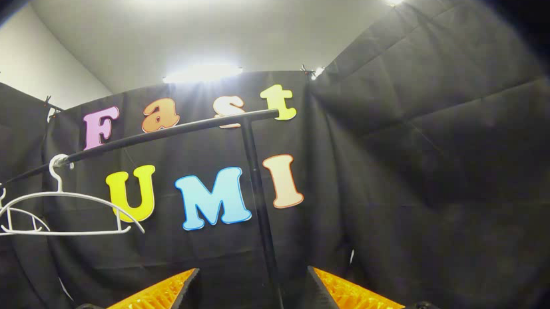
What's the depth of point x=167, y=213 in this frame? Answer in cm. Tell me briefly.
Depth: 87.4 centimeters.
How far does the camera sit from point x=244, y=24? Answer in cm. Tell me briefly.
Roughly 206.8 centimeters.
what depth is point x=337, y=50 at
Answer in cm. Tell me briefly.
About 275.8 centimeters from the camera.
which is deeper point x=211, y=185 or point x=405, y=239
Tell me briefly.
Farther: point x=211, y=185
Taking point x=146, y=278 as the reference, how far behind it is point x=197, y=69 in depth? Answer in cm. Tell me briefly.
The gap is 201.6 centimeters.
